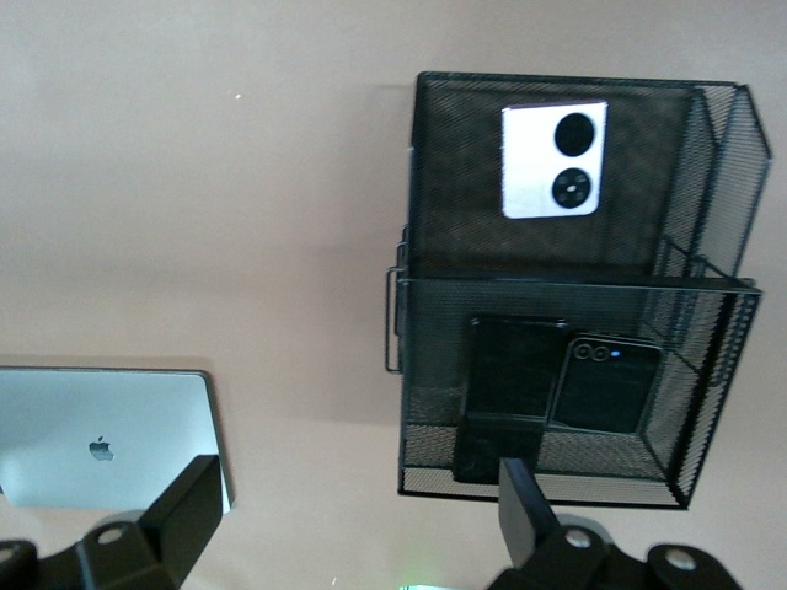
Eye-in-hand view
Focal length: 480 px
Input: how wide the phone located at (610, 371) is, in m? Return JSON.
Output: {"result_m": 0.073}
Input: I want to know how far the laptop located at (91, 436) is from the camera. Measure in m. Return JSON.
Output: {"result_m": 0.588}
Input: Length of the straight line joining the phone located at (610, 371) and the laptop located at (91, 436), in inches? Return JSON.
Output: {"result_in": 23.7}
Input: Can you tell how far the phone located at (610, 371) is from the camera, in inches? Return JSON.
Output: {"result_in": 14.3}
